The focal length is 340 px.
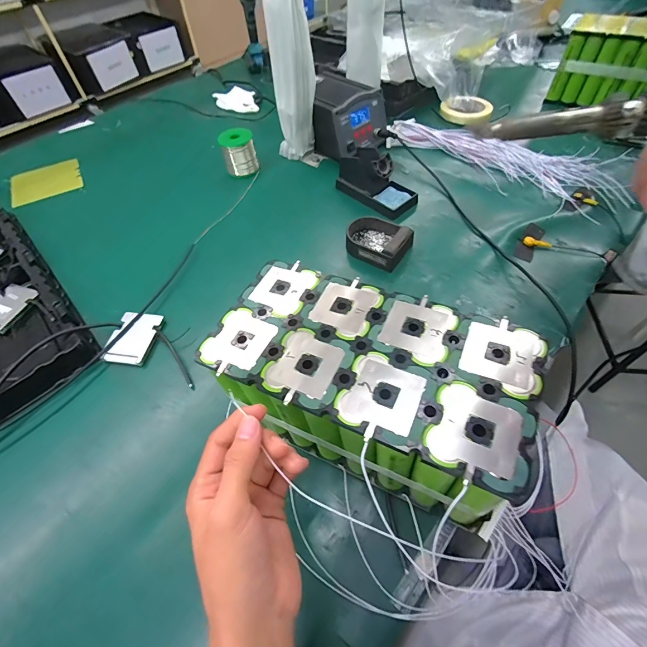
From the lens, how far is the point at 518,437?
234 mm

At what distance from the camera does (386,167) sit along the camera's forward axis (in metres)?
0.604

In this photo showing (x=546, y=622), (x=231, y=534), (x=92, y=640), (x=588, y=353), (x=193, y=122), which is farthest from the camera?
(x=588, y=353)

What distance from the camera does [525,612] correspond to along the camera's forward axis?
40.4 centimetres

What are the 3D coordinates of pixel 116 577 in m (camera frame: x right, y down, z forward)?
(-0.206, 0.252, 0.341)

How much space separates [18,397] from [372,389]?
483 mm

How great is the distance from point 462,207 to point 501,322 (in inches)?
15.83

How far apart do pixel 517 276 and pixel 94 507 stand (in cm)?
62.5

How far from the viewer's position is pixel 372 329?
30.2 cm

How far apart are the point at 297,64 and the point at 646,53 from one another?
28.94 inches

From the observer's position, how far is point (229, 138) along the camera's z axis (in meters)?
0.691

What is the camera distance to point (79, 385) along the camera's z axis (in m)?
0.462

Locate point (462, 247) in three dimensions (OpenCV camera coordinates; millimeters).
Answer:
(227, -124, 560)

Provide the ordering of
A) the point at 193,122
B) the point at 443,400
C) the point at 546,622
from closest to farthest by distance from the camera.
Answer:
1. the point at 443,400
2. the point at 546,622
3. the point at 193,122

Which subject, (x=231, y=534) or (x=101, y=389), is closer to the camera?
(x=231, y=534)

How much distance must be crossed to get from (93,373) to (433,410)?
1.475 feet

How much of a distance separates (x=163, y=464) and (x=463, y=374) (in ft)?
1.133

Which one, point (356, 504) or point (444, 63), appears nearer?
point (356, 504)

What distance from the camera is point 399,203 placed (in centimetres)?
61.2

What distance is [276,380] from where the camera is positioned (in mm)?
282

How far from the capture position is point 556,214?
582 mm

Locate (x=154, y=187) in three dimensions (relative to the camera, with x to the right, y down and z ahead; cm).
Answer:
(-37.6, -30.2, 76.2)
